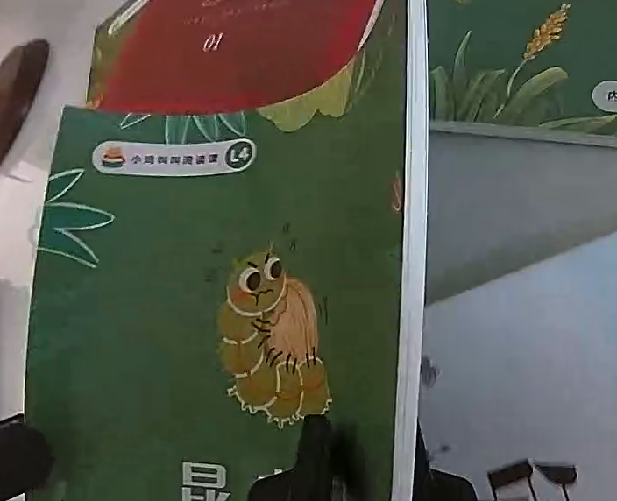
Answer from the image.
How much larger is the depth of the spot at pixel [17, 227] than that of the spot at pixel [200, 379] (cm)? 17.9 cm
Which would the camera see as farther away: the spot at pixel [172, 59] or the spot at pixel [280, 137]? The spot at pixel [172, 59]
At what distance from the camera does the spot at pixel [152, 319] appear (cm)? 16.3 cm
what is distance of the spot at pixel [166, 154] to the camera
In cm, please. 18.3 cm
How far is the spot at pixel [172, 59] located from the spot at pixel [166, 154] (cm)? 8.2 cm
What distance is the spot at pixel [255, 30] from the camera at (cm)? 20.6 cm
